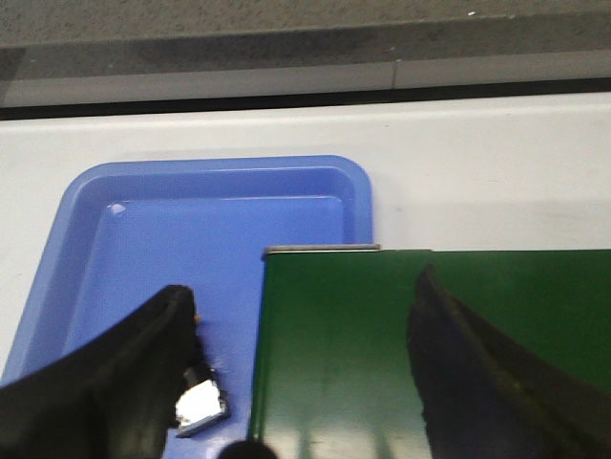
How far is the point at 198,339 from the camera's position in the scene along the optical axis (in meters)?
0.346

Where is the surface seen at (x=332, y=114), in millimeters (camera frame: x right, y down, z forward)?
(25, -90, 447)

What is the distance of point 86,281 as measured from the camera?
0.383m

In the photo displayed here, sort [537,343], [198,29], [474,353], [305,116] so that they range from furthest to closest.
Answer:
[305,116] → [198,29] → [537,343] → [474,353]

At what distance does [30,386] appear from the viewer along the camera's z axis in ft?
0.223

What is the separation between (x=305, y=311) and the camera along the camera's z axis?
0.290 m

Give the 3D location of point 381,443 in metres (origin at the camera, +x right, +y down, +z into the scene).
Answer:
(0.040, 0.125, 0.251)

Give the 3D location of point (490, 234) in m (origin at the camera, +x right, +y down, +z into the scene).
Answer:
(0.144, 0.021, 0.367)

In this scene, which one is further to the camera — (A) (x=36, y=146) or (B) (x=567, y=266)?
(A) (x=36, y=146)

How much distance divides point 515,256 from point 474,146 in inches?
5.79

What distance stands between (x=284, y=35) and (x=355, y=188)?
13.4cm

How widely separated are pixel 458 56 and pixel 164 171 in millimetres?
263

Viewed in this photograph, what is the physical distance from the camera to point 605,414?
0.064 meters

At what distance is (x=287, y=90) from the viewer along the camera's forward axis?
447mm

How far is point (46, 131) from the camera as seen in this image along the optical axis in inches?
18.67

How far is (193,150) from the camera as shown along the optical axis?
17.36 inches

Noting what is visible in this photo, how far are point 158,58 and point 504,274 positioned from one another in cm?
32.0

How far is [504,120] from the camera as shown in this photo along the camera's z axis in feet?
1.377

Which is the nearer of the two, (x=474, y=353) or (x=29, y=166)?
(x=474, y=353)

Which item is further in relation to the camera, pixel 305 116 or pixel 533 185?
pixel 305 116

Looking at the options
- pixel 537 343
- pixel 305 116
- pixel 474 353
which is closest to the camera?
pixel 474 353

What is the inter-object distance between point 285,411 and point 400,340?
0.077 m

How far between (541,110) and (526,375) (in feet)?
1.324
